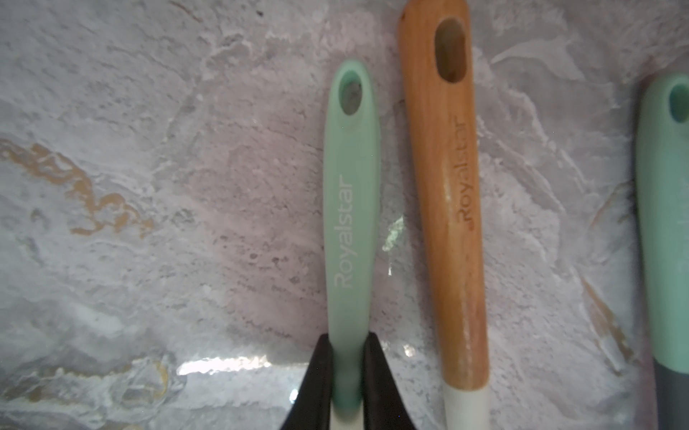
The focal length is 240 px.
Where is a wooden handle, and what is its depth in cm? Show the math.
Location: (434, 34)
Edges: (419, 197), (479, 192)
Size in the image = sqrt((479 - 419)**2 + (197 - 192)**2) = 60 px
Physical size ~ 1.9 cm
Distance from the camera = focal length * physical size / size in the image = 240 * 1.9 / 60 = 7.6 cm
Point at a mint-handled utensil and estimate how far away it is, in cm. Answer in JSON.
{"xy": [352, 127], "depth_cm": 7.7}
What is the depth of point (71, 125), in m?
0.080
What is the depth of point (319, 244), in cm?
9.2
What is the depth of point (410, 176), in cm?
9.3
